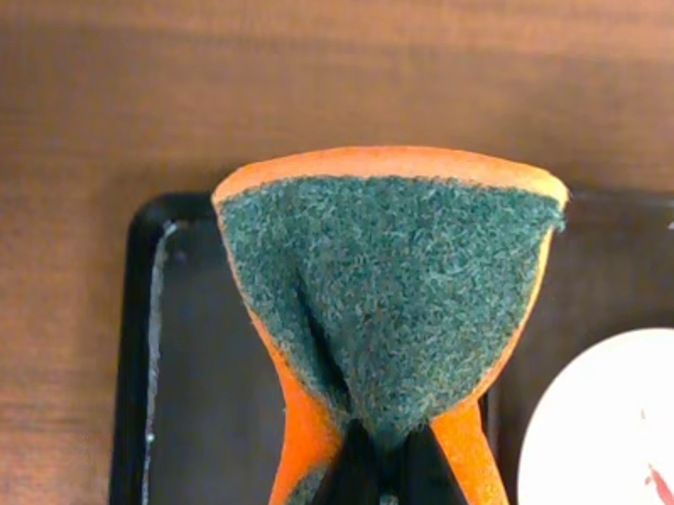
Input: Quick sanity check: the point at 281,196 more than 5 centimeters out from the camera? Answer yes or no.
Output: yes
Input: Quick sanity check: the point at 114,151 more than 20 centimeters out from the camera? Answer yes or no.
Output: yes
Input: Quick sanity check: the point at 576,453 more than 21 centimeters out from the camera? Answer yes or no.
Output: yes
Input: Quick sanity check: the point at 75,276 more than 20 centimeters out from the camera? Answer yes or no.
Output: yes
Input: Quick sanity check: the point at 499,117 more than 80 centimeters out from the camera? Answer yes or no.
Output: no
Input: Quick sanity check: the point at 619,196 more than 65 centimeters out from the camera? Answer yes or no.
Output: no
